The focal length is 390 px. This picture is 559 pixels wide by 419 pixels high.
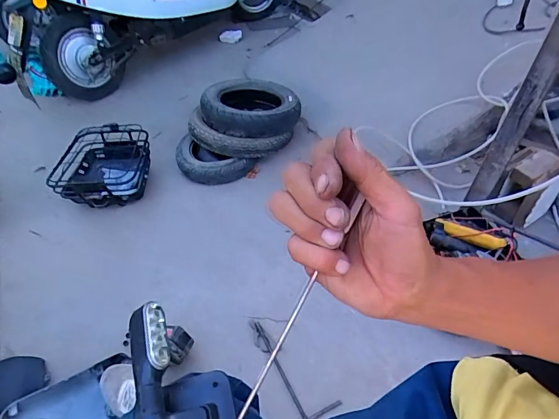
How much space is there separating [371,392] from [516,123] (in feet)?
2.493

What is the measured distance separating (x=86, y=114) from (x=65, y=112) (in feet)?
0.268

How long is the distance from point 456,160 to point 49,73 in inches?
64.12

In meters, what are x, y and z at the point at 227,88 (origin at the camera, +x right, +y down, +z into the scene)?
(-0.201, -0.463, 1.505)

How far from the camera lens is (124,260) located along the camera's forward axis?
1.181 m

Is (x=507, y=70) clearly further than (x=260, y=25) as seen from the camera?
No

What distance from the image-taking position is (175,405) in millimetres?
331

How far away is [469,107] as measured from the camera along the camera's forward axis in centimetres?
144.8

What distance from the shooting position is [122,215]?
1.301 metres

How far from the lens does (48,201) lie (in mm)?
1375

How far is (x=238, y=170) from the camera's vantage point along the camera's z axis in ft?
4.579

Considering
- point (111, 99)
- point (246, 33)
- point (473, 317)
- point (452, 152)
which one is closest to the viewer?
point (473, 317)

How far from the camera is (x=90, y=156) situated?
139.4 centimetres

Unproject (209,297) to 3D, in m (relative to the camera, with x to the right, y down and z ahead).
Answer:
(-0.198, 0.252, 1.115)

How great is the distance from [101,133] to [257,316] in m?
0.855

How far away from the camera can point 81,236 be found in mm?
1261

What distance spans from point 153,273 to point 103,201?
343mm

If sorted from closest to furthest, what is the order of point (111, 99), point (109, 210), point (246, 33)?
point (109, 210)
point (111, 99)
point (246, 33)

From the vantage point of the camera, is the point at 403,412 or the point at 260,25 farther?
the point at 260,25

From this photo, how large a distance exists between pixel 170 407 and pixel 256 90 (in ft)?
4.413

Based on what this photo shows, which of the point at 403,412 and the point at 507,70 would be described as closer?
the point at 403,412

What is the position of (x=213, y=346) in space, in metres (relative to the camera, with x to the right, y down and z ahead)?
(-0.172, 0.358, 1.025)

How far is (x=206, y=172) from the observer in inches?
54.65
